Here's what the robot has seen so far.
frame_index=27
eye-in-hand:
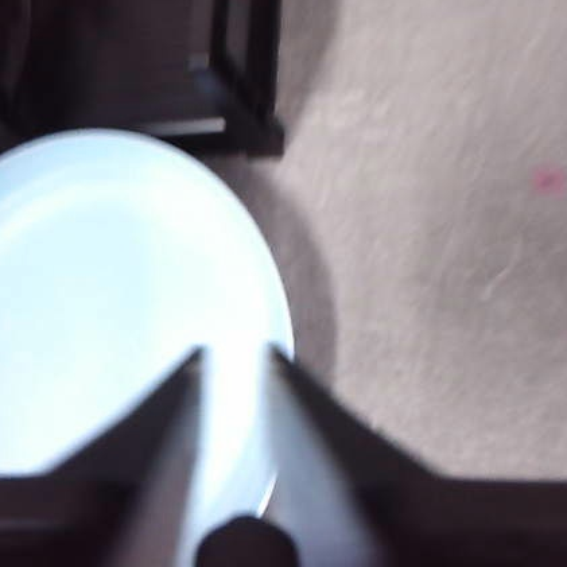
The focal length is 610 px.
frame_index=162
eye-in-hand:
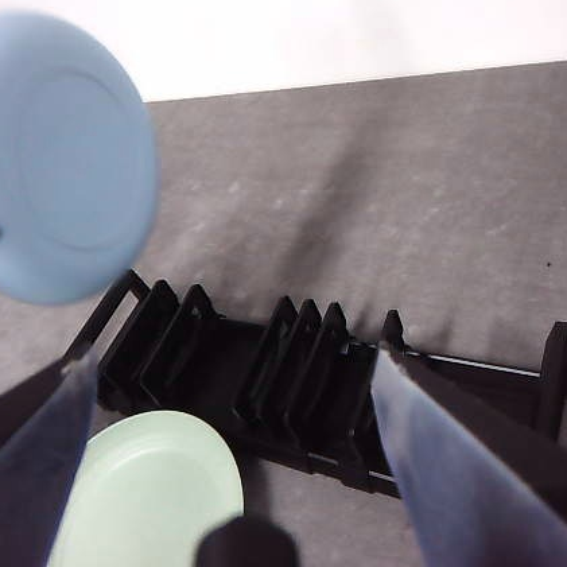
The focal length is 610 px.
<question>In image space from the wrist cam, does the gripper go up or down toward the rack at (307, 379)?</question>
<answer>down</answer>
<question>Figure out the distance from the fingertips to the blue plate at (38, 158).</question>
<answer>29.2 cm</answer>
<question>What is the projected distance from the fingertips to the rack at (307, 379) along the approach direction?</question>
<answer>25.8 cm</answer>
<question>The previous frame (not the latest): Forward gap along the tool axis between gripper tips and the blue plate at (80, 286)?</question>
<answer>13.2 cm</answer>
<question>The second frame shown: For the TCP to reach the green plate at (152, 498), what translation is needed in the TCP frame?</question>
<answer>7.0 cm to the left / 31.4 cm down / 28.3 cm forward</answer>
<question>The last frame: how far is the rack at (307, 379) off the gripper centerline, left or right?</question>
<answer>5.2 cm to the right</answer>
